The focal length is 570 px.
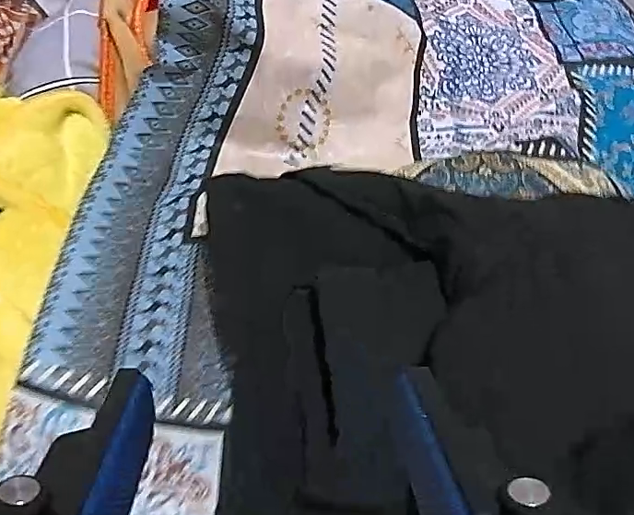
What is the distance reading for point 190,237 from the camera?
1.292 feet

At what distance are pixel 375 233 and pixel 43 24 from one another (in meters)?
0.350

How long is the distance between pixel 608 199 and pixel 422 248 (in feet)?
0.461

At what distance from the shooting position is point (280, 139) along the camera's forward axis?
1.507 ft

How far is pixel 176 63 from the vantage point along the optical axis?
42.2cm

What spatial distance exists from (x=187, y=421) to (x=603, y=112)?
1.481 ft

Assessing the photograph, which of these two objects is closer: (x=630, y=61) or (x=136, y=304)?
(x=136, y=304)

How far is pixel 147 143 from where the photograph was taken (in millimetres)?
427

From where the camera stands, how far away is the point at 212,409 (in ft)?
1.049

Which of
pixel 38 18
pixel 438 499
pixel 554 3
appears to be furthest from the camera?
pixel 38 18

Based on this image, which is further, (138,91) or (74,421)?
(138,91)

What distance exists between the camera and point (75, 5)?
0.438 metres

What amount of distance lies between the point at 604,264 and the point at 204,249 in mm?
260

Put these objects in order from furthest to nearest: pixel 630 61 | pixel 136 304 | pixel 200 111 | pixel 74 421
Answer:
pixel 630 61
pixel 200 111
pixel 136 304
pixel 74 421

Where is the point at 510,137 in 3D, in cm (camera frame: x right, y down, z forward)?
(16.8, -10.2, 46.3)

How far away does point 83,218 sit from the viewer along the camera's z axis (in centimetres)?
36.7

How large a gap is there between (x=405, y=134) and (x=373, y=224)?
193 mm

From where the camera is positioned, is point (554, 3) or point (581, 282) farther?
point (554, 3)

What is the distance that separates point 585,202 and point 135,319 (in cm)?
30.0

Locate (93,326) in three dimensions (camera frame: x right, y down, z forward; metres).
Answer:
(-0.136, 0.043, 0.326)

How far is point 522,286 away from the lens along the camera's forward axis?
0.959 feet

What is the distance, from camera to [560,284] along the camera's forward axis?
0.950 feet

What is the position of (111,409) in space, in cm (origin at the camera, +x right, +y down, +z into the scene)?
(-3.6, 2.8, 9.5)
